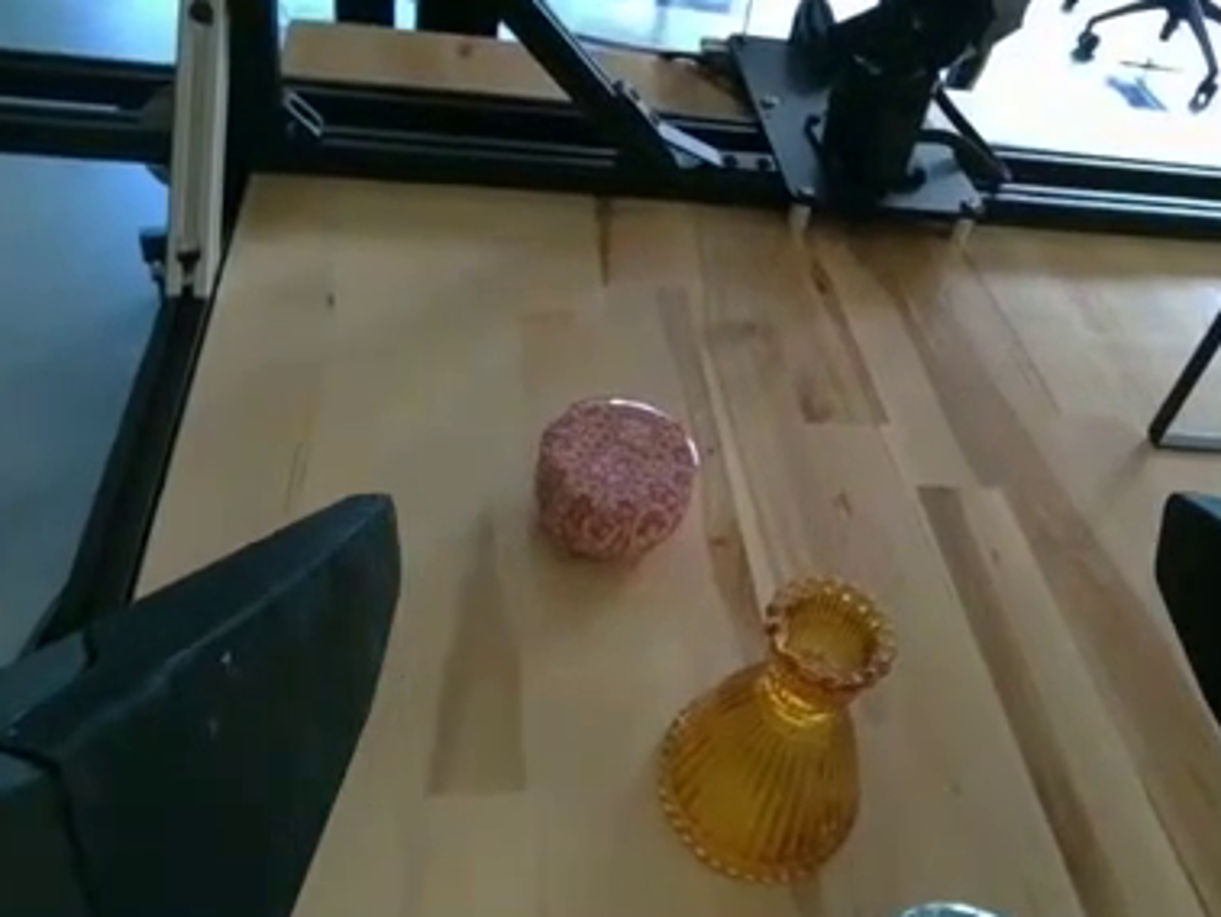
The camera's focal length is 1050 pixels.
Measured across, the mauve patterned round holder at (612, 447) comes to 6.0cm.
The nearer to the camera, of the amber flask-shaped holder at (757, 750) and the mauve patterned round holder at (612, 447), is the amber flask-shaped holder.
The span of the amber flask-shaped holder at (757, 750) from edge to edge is 5.7cm.
